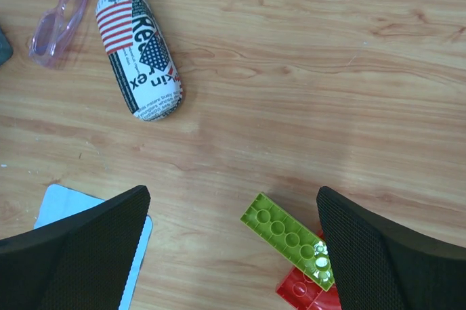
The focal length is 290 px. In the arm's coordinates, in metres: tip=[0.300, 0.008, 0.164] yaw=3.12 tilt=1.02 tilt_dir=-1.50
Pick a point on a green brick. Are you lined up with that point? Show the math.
Green brick: at (288, 239)
Spot straight below the gripper: (257, 194)
Offset right in the picture ≈ 0.028 m
Offset up in the picture ≈ -0.040 m
Picture right, in the arm's axes = (cos(yaw), sin(yaw)) = (cos(3.12), sin(3.12)) = (-1.000, 0.022)
Picture up, in the arm's axes = (-sin(yaw), cos(yaw)) = (-0.022, -1.000)
Move = offset right × picture right + offset up × picture up = 0.028 × (-1.000, 0.022) + (-0.040) × (-0.022, -1.000) = (-0.027, 0.041) m
Goal = tip + move = (0.300, 0.008) + (-0.027, 0.041) = (0.273, 0.049) m
Length of the move = √((-0.027)² + 0.041²) = 0.049 m
Lined up (within 0.02 m)? 0.049 ≥ 0.02, so no
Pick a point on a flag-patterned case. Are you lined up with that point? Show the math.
Flag-patterned case: at (138, 55)
Spot straight below the gripper: (257, 194)
Offset right in the picture ≈ -0.116 m
Offset up in the picture ≈ 0.137 m
Picture right, in the arm's axes = (cos(yaw), sin(yaw)) = (cos(3.12), sin(3.12)) = (-1.000, 0.022)
Picture up, in the arm's axes = (-sin(yaw), cos(yaw)) = (-0.022, -1.000)
Move = offset right × picture right + offset up × picture up = -0.116 × (-1.000, 0.022) + 0.137 × (-0.022, -1.000) = (0.113, -0.140) m
Goal = tip + move = (0.300, 0.008) + (0.113, -0.140) = (0.413, -0.132) m
Length of the move = √(0.113² + (-0.140)²) = 0.180 m
Lined up (within 0.02 m)? 0.180 ≥ 0.02, so no
